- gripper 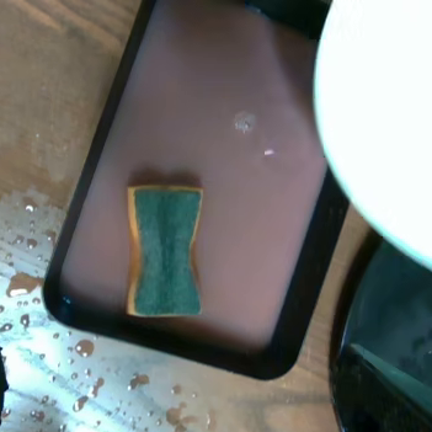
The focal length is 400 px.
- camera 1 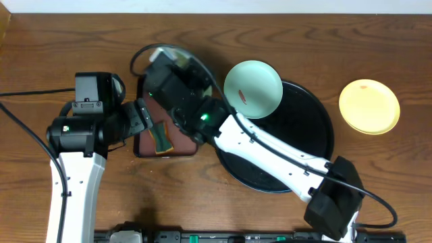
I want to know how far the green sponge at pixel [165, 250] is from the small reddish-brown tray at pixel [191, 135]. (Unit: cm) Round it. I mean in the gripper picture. 9 centimetres
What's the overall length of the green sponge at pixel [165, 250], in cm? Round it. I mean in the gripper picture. 9 centimetres
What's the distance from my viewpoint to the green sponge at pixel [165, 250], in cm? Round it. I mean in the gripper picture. 28 centimetres
